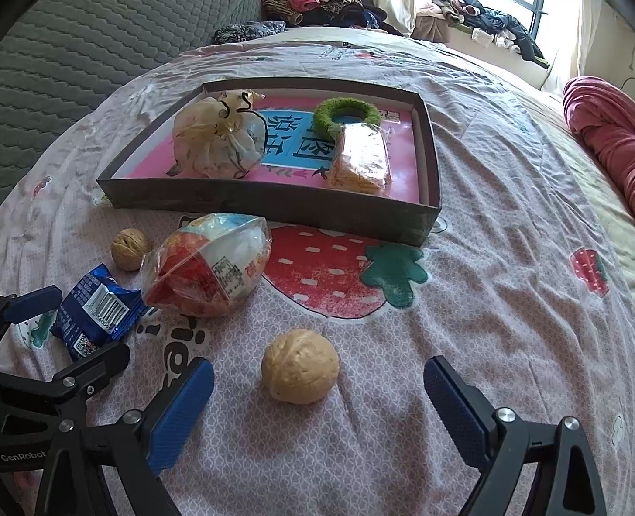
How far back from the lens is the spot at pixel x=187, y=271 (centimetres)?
about 10.9 centimeters
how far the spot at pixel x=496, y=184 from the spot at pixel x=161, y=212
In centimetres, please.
about 30.1 centimeters
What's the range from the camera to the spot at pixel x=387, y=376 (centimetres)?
about 11.5 centimeters
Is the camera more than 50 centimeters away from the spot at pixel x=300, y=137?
no
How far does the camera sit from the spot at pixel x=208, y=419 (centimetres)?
about 10.0 centimeters
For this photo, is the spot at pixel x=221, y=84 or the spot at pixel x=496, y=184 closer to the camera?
the spot at pixel x=496, y=184
